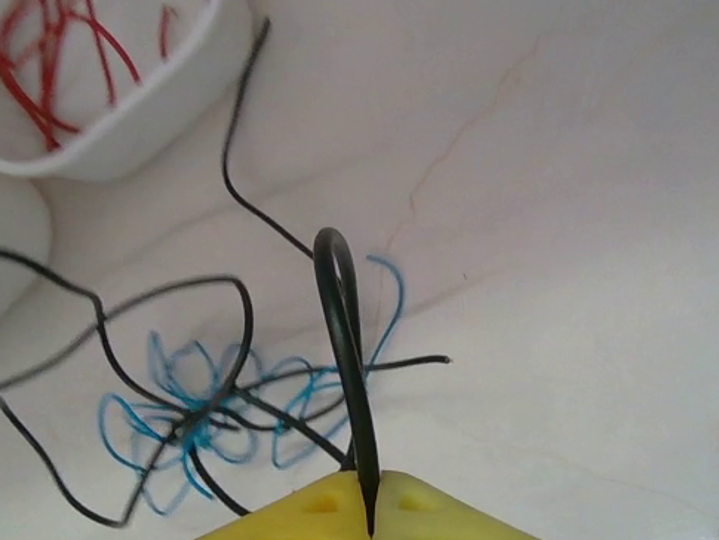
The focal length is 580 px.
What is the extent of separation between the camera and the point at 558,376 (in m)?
0.28

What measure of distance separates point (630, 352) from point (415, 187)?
13.1 cm

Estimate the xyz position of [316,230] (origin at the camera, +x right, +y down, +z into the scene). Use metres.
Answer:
(-0.023, -0.021, 0.312)

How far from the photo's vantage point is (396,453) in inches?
11.41

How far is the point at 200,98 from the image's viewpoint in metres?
0.31

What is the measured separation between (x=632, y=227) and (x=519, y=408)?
4.00 inches

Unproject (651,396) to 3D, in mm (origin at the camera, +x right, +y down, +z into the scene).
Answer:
(136, 59, 266)

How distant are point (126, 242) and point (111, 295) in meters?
0.03

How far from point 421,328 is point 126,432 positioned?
17.8cm

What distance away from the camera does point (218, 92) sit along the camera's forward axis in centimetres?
31.9

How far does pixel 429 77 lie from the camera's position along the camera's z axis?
306 millimetres

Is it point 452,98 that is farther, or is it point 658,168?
point 452,98

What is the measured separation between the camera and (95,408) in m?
0.33

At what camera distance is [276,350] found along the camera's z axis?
310 mm

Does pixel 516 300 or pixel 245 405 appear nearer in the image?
pixel 516 300

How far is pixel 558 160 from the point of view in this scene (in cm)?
28.7

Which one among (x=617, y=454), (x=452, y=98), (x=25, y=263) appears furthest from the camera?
(x=25, y=263)
